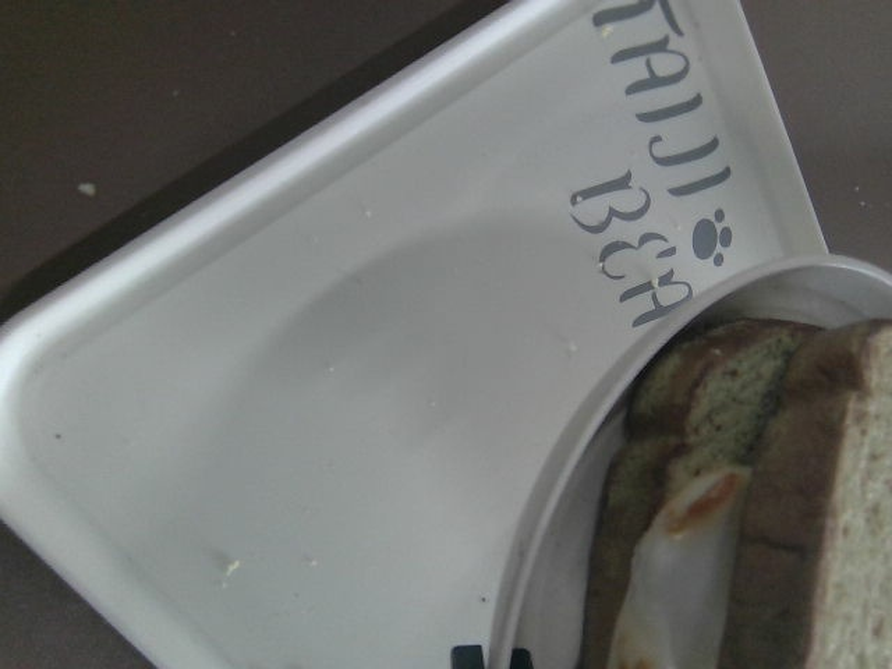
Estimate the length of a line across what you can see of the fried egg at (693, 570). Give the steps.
Physical size: about 2.1 cm
Opposite edges: (632, 559), (732, 577)
Apparent size = sqrt((732 - 632)^2 + (577 - 559)^2) = 102 px
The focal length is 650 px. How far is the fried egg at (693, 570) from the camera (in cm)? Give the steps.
Depth = focal length * physical size / apparent size = 650 * 2.1 / 102 = 13.4 cm
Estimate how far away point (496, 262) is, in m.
0.206
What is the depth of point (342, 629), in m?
0.204
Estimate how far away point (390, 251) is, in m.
0.192
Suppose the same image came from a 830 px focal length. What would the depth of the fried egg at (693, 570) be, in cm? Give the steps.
Depth = focal length * physical size / apparent size = 830 * 2.1 / 102 = 17.1 cm
